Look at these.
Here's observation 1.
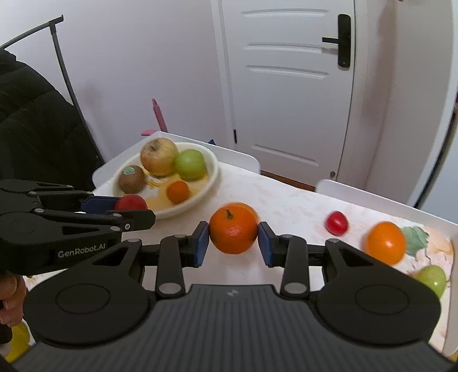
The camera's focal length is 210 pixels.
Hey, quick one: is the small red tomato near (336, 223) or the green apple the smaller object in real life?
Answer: the small red tomato
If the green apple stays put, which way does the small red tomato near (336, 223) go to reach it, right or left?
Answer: left
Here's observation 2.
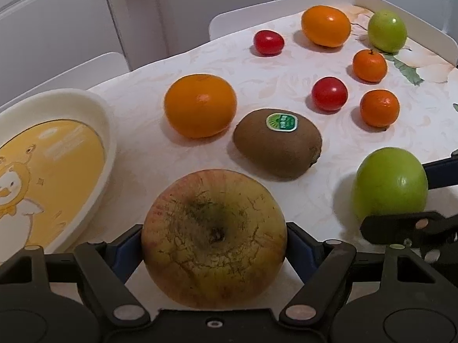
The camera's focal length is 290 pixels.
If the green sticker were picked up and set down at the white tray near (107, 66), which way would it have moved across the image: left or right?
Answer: left
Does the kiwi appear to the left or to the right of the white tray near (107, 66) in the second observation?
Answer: right
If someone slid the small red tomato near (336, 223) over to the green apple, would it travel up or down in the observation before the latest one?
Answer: up
